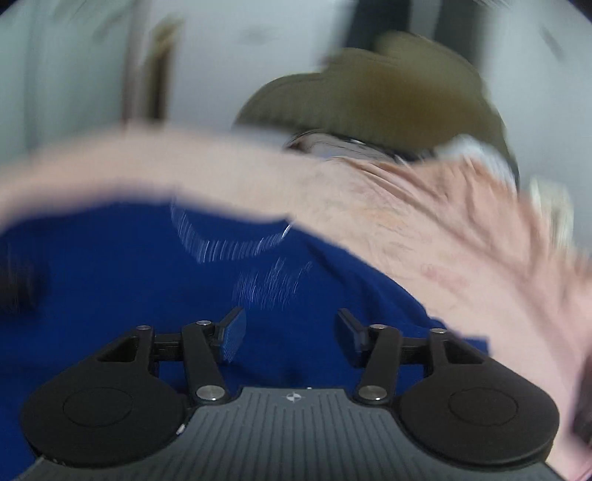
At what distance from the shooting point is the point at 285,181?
560 millimetres

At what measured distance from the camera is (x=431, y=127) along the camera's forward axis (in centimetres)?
144.2

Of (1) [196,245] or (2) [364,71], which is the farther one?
(2) [364,71]

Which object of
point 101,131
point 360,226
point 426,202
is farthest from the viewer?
point 101,131

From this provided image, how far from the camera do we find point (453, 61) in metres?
1.20

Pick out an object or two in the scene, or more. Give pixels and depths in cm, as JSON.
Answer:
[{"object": "sweater", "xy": [129, 289], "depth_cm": 23.3}, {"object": "emblem", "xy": [273, 285], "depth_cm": 28.9}]

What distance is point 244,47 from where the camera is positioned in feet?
4.03

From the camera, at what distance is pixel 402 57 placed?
1.22 metres

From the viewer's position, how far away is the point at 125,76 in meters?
1.21

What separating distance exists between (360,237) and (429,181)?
0.43m

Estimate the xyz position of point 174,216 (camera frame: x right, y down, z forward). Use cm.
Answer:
(-16.7, -4.5, 36.2)

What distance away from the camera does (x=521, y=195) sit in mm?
581

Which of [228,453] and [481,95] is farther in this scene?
[481,95]

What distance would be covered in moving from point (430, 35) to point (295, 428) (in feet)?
6.41

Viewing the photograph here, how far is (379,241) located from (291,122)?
1.25 meters

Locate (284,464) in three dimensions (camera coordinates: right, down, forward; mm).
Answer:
(-2, 37, 37)

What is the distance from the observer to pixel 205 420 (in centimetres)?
4.6

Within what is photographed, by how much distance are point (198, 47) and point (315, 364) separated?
1.68m
